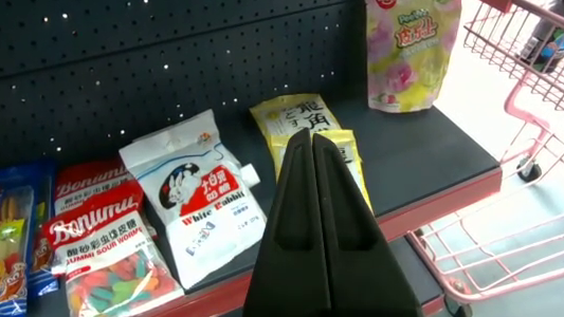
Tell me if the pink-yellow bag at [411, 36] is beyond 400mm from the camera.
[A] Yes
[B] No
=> [A]
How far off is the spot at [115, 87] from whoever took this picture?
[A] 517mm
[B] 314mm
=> [A]
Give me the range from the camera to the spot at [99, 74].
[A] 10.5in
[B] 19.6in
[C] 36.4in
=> [B]
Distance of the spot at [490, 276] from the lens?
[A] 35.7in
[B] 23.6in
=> [A]
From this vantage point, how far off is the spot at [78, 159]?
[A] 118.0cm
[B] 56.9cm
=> [B]
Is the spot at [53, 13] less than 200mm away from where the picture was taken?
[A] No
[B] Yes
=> [A]
